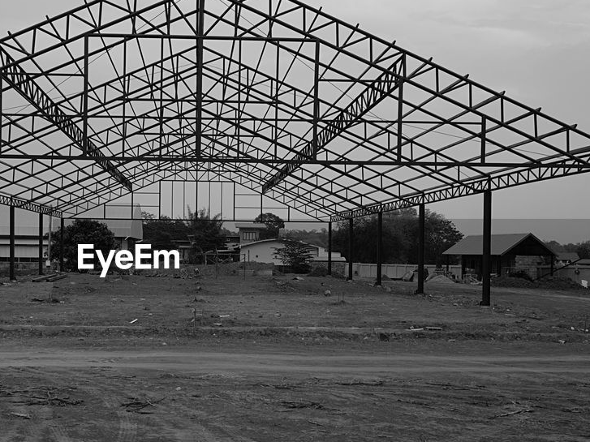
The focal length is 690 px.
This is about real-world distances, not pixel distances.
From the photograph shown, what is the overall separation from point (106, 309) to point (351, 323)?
8.43 metres

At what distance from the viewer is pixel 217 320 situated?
19572 millimetres

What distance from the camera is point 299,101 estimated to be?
24.4m

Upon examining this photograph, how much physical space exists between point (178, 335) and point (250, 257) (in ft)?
184

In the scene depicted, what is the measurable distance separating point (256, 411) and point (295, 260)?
48409 millimetres

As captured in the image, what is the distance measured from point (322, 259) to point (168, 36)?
51.3 m

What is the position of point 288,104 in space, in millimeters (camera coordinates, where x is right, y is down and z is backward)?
(-242, -3711, -22505)

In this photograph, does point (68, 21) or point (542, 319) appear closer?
point (68, 21)

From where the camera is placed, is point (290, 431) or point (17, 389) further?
point (17, 389)

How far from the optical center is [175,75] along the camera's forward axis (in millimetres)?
22855

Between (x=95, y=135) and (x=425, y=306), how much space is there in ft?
47.4

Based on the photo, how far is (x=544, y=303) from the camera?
98.5ft

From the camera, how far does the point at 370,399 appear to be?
9.97 m

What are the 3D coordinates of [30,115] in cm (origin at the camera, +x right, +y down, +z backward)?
(-741, -298, -1893)

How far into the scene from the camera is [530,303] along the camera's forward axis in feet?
97.0

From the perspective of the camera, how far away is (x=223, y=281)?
136ft

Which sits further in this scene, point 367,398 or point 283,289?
point 283,289

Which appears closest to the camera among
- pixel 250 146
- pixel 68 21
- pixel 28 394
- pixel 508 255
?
pixel 28 394

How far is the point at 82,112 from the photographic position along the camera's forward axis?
1915 cm

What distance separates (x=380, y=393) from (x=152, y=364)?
4420 millimetres

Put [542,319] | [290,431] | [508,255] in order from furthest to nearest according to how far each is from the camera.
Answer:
[508,255] → [542,319] → [290,431]

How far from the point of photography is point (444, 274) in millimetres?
54555

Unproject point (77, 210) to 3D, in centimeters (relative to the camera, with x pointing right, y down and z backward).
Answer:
(-1443, -73, -4496)
